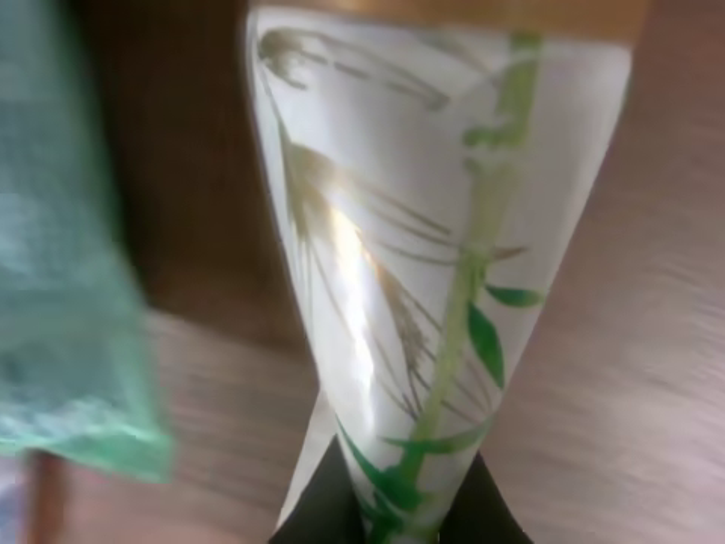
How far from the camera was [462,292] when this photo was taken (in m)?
0.064

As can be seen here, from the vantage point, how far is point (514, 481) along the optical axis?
0.410ft

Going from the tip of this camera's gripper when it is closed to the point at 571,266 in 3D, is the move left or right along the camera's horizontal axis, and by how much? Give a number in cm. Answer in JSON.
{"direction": "right", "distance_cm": 3.7}

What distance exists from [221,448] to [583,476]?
0.098 metres

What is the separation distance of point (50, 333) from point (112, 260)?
0.018 meters

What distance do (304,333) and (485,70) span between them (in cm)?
7.5

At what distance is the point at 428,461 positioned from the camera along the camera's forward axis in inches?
2.40

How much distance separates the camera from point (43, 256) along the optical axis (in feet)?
0.321

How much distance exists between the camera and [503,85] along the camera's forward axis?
65 mm

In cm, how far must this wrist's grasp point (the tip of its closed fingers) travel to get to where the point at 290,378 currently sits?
4.0

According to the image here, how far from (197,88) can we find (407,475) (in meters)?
0.082

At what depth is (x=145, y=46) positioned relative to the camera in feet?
0.320

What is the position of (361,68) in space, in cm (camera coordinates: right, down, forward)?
(0.0, -2.6, 6.3)

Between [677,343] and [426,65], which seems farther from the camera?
[677,343]

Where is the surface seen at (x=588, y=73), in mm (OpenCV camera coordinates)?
(36, -31, 74)

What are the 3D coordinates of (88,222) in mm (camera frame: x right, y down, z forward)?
(-54, -10, 101)

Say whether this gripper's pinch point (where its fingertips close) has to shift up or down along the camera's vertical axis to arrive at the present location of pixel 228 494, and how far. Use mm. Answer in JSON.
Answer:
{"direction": "down", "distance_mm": 31}

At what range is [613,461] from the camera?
0.382 ft

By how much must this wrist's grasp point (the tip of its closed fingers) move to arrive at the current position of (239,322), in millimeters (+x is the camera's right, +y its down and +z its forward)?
(-36, -22, 26)

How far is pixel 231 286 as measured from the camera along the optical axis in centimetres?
11.7

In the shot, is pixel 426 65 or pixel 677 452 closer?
pixel 426 65

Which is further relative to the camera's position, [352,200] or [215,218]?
[215,218]

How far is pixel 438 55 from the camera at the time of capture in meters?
0.062

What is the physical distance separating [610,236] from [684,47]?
3.5cm

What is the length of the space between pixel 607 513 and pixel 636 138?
0.317 ft
